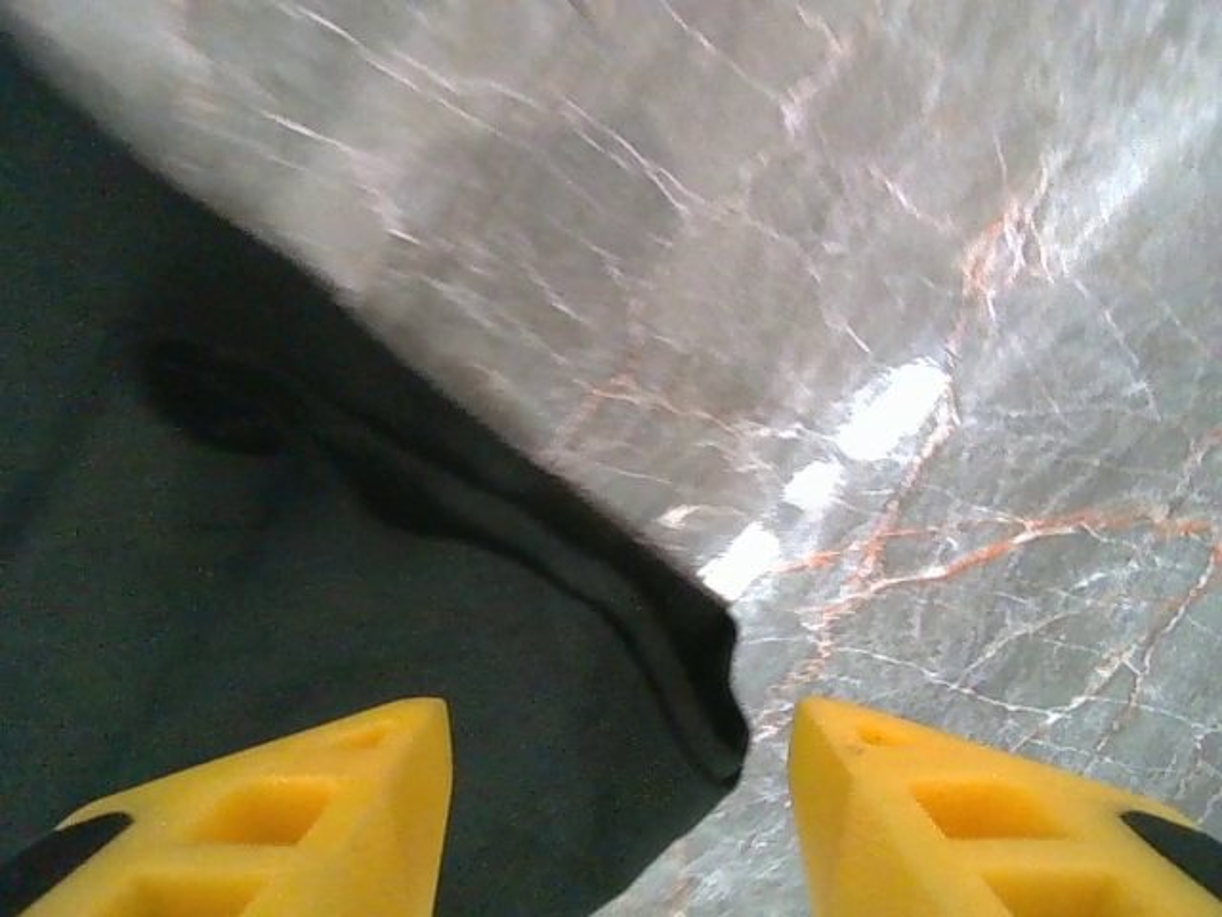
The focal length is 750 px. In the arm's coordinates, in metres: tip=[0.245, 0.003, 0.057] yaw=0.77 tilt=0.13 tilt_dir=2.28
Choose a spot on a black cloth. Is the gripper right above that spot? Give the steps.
Black cloth: at (264, 539)
Spot straight below the gripper: (619, 574)
Offset right in the picture: about -0.060 m
Offset up in the picture: about 0.009 m
Picture right, in the arm's axes = (cos(yaw), sin(yaw)) = (cos(0.77), sin(0.77)) = (0.718, 0.696)
Picture up, in the arm's axes = (-sin(yaw), cos(yaw)) = (-0.696, 0.718)
Move = offset right * picture right + offset up * picture up = -0.060 * (0.718, 0.696) + 0.009 * (-0.696, 0.718) = (-0.049, -0.035) m
New position = tip + move = (0.245, 0.003) + (-0.049, -0.035) = (0.196, -0.032) m
Length of the move = sqrt((-0.049)^2 + (-0.035)^2) = 0.060 m
Lined up (within 0.02 m)? 0.060 >= 0.02, so no
